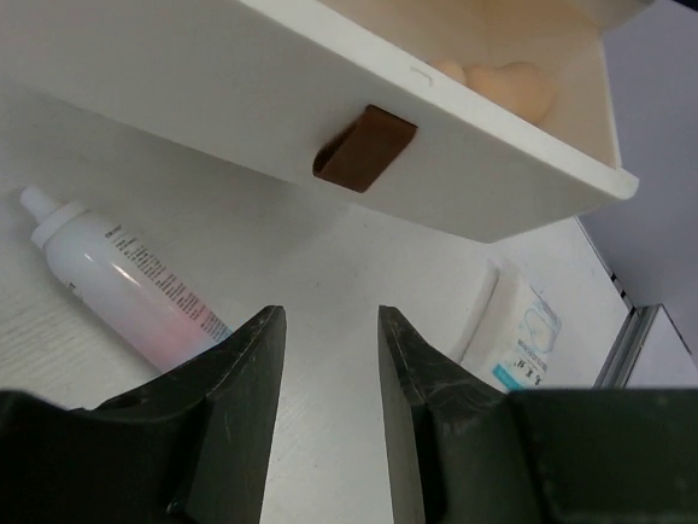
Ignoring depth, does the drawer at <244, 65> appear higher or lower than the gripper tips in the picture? Higher.
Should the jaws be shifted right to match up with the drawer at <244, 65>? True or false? False.
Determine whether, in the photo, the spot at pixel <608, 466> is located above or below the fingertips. Below.
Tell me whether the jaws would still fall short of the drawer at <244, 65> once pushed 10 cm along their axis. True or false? False.
